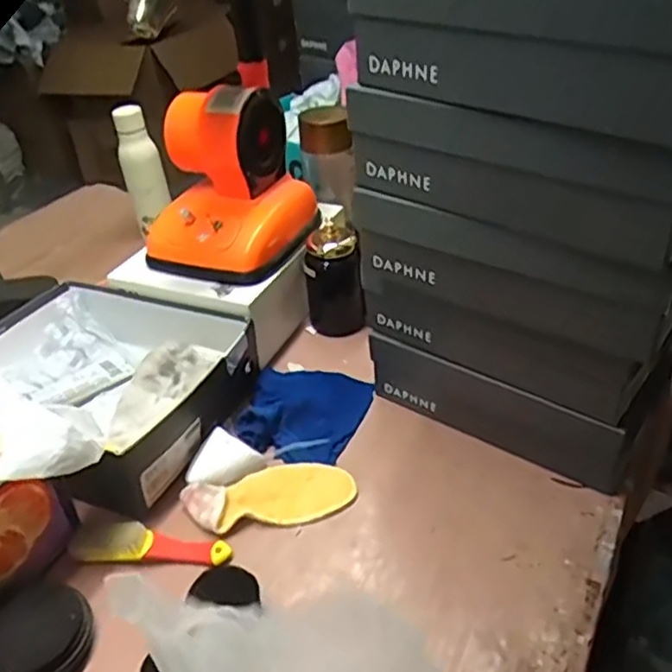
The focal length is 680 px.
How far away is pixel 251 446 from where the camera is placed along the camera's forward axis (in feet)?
2.533

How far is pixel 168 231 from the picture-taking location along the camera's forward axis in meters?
0.886

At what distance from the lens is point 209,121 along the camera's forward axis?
0.831 meters

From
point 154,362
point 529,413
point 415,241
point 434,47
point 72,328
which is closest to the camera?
point 434,47

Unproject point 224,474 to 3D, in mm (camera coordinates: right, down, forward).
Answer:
(-121, 150, 736)

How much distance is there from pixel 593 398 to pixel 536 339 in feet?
0.264

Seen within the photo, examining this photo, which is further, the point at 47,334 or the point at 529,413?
the point at 47,334

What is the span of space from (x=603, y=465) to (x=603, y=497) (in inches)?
1.41

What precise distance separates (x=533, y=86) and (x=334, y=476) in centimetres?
43.7

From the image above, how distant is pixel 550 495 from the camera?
27.91 inches

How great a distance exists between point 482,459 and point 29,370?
57.3cm

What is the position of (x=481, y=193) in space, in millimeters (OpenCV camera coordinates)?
(122, -119, 570)

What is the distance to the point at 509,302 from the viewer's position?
2.033ft

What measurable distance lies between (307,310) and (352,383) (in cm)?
15.7

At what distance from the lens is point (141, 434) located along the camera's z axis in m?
0.793

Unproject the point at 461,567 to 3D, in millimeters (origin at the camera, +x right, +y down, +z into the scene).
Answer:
(120, 222, 649)

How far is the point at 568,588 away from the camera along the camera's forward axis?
0.619 metres

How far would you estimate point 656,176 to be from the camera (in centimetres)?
45.2

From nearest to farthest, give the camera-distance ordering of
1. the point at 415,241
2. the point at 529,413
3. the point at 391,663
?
the point at 391,663
the point at 415,241
the point at 529,413

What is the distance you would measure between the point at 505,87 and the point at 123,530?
1.766ft

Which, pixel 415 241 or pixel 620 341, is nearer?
pixel 620 341

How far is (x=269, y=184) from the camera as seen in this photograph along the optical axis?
3.009 ft

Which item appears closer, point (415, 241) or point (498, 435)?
point (415, 241)
